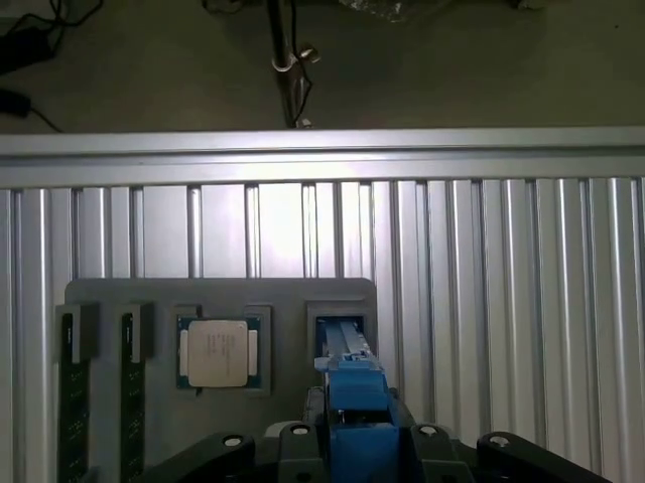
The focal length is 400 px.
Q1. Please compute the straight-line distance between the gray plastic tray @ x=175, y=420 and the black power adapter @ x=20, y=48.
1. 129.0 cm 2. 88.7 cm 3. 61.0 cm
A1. 1. 129.0 cm

